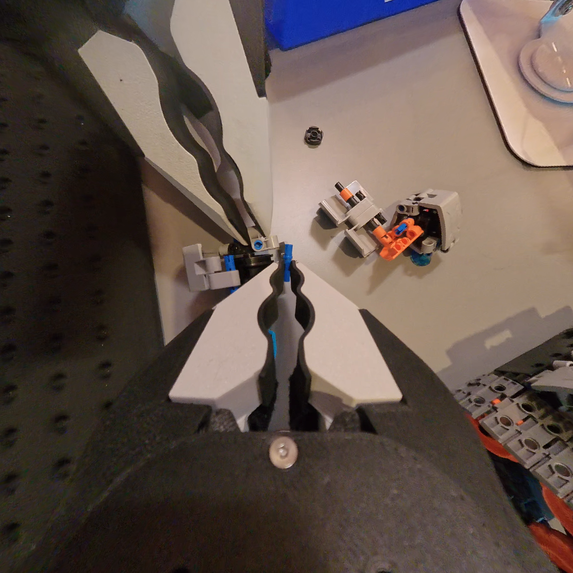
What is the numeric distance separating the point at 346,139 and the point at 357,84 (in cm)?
6.7

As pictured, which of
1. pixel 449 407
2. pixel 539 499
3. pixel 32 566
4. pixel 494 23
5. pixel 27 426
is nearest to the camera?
pixel 32 566

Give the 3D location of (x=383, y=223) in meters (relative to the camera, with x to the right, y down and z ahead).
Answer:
(0.075, -0.050, 0.188)

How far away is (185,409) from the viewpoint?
61mm

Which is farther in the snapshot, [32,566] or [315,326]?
[315,326]

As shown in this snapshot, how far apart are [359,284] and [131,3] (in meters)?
0.188

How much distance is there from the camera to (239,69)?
97mm

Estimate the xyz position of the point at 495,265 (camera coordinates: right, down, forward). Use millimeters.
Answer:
(176, -18, 202)

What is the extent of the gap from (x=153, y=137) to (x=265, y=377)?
0.383 ft

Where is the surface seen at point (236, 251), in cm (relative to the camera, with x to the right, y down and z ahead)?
(-3.0, -2.1, 14.6)

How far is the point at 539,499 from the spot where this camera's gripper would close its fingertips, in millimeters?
220

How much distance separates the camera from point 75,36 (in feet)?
0.308

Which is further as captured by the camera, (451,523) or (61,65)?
(61,65)

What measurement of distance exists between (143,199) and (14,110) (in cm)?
9.8

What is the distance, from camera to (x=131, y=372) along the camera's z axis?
0.138 metres

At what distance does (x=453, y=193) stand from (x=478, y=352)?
0.392 ft

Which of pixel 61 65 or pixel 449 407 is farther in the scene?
pixel 61 65

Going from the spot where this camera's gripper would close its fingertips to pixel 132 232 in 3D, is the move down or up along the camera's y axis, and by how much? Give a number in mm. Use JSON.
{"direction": "up", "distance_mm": 22}

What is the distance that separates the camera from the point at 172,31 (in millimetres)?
91

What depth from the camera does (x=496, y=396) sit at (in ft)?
0.457

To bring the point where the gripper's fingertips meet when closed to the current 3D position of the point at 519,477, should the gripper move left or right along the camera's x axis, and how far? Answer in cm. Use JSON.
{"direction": "right", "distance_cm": 15.2}

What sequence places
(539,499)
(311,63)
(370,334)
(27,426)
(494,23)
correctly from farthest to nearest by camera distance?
(494,23) > (311,63) > (539,499) > (27,426) > (370,334)

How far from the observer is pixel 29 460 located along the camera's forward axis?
122 mm

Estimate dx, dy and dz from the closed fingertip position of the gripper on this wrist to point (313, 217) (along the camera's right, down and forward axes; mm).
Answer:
(22, -41, 43)

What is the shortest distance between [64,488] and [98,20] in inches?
8.24

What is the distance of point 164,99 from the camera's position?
10.6 centimetres

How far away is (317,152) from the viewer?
0.689 ft
